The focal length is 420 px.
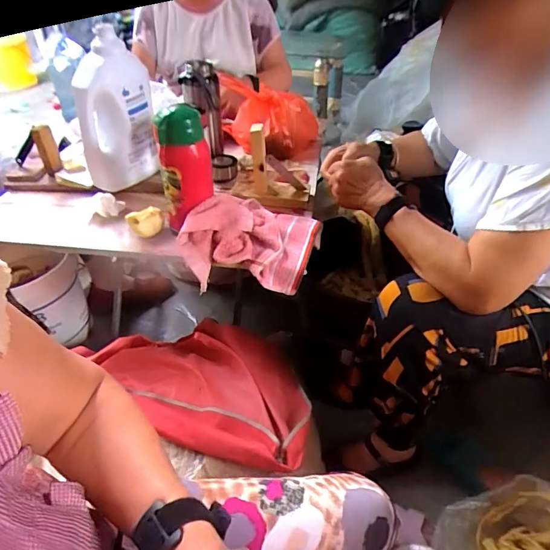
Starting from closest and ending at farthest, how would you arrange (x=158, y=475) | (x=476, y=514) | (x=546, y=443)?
(x=158, y=475) → (x=476, y=514) → (x=546, y=443)

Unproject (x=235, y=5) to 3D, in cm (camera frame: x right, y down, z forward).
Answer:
(-10.5, -71.9, 111.9)

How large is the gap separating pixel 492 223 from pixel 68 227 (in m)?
0.729

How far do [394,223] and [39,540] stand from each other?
58.7 cm

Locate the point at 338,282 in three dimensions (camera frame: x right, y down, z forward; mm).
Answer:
(154, 18, 1025)

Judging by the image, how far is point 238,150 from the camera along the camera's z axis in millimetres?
970

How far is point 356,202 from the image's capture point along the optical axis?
2.351 feet

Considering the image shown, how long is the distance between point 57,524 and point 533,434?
37.80 inches

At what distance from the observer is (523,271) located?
56.0 centimetres

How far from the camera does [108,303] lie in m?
1.215

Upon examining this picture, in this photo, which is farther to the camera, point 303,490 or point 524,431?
point 524,431

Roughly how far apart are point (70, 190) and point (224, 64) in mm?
660

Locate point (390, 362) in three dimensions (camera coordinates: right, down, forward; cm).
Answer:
(19.0, 14.4, 68.8)

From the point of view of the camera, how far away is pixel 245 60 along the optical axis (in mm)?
1177

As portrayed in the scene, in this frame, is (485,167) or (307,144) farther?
(307,144)

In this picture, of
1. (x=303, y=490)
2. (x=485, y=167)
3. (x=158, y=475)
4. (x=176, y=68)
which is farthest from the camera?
(x=176, y=68)

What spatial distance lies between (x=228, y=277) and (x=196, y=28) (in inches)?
27.95

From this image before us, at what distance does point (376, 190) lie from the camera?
27.54 inches

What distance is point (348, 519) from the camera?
0.418 metres

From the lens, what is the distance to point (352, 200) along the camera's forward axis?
0.715m

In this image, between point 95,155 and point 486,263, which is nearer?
point 486,263

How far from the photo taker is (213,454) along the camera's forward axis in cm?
65.8

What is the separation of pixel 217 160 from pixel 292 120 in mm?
234
